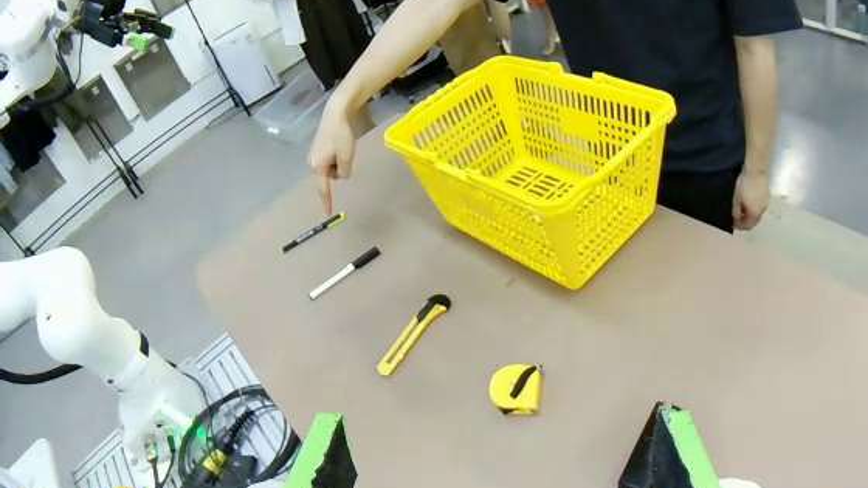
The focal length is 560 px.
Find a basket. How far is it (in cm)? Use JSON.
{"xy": [535, 157], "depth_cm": 95.6}
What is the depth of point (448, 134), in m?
0.86
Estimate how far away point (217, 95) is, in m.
3.94
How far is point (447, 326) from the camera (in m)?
0.76
